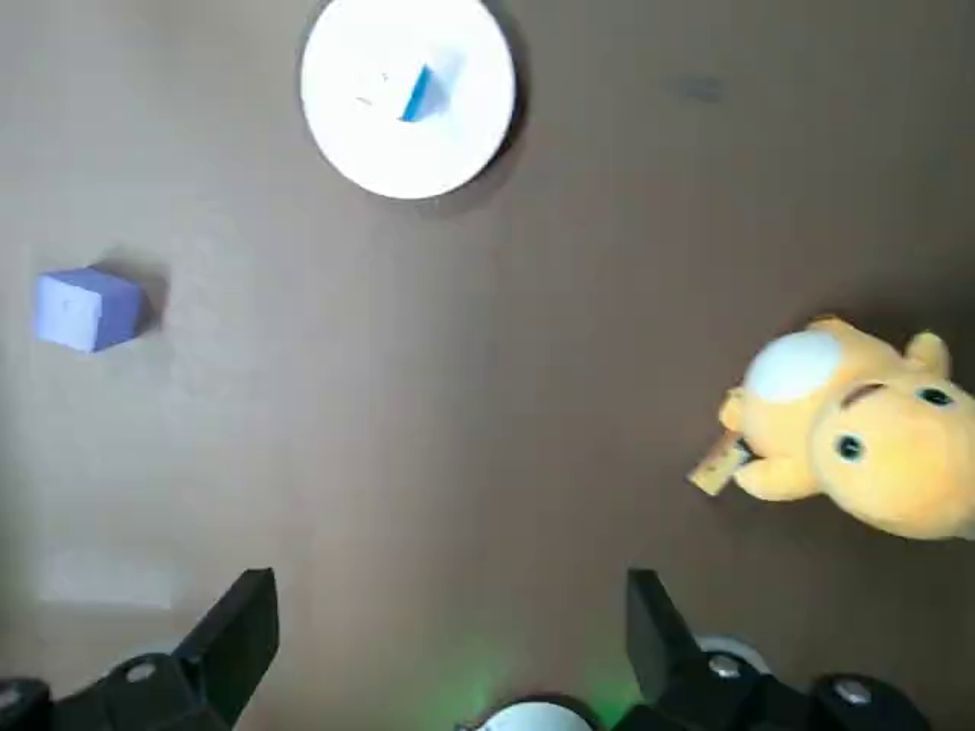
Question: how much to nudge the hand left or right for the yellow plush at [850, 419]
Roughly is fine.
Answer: 25 centimetres right.

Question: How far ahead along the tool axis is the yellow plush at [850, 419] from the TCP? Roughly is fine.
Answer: 25 centimetres.

